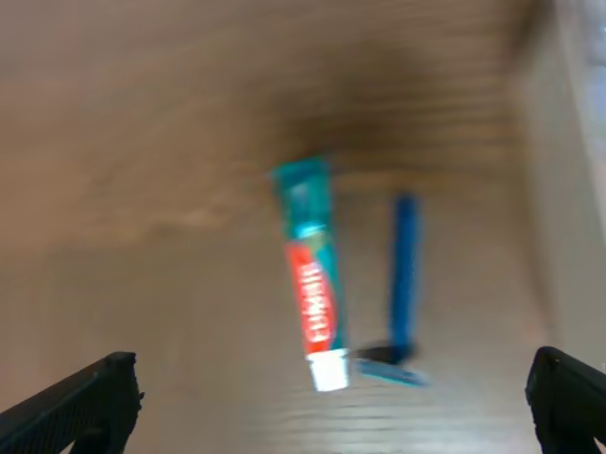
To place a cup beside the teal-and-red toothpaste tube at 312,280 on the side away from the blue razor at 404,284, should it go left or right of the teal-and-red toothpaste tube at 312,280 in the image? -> Left
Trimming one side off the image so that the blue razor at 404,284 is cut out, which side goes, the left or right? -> Right
